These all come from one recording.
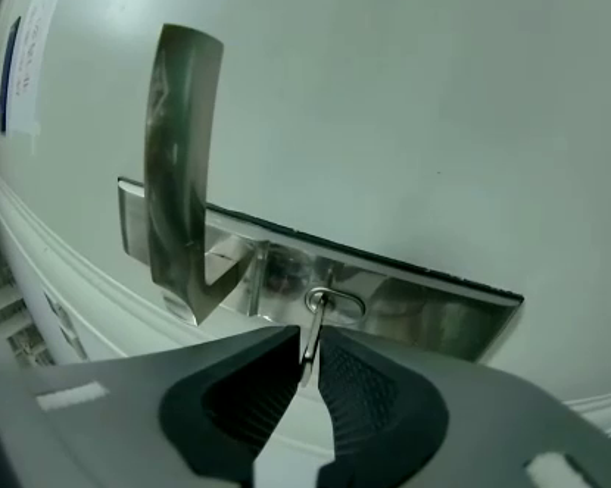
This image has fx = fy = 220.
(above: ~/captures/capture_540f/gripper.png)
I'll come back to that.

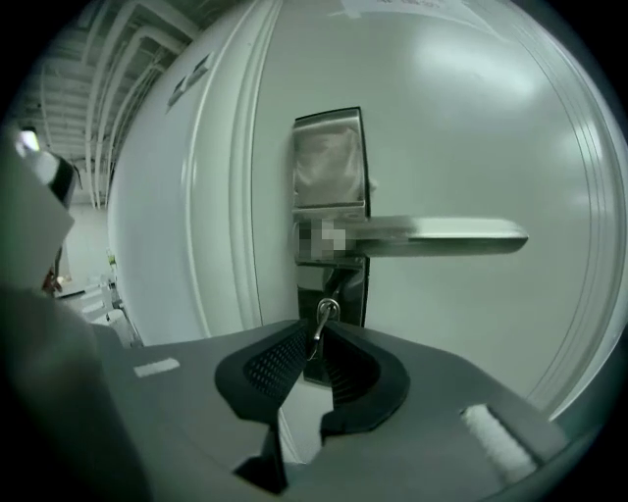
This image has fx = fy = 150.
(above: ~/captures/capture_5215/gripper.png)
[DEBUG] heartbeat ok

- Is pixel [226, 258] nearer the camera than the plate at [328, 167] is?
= no
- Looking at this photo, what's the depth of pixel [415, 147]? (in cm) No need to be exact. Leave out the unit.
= 10
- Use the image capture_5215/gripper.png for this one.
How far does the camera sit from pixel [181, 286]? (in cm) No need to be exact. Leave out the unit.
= 23
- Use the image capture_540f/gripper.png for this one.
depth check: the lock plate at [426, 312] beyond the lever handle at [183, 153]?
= yes
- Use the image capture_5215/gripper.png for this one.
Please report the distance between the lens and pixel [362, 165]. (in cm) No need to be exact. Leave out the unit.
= 11
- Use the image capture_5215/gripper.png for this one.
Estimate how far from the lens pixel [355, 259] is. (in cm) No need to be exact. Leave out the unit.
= 13
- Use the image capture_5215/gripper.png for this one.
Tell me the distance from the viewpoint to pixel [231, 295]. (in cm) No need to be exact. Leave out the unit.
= 17
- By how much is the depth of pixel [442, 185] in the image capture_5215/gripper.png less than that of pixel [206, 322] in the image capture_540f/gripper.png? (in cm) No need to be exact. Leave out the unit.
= 9
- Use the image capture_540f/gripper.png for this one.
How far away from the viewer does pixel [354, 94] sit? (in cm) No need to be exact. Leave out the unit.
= 9
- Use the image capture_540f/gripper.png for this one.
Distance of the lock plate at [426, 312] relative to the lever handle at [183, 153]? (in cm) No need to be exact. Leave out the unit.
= 16
